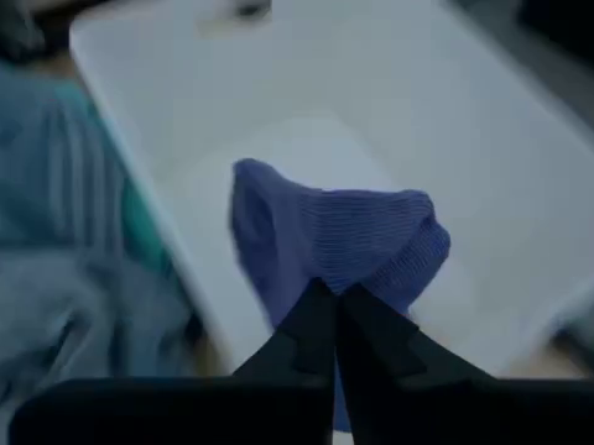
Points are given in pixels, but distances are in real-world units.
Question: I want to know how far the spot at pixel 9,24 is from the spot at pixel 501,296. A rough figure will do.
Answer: 713 mm

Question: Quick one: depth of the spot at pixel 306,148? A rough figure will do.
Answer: 531 mm

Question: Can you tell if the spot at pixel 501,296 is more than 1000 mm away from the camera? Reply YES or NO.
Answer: NO

